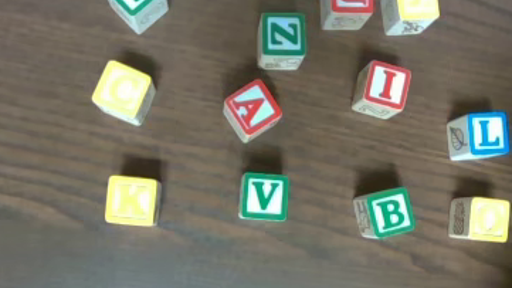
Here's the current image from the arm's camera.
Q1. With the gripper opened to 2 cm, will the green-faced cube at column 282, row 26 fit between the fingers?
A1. no

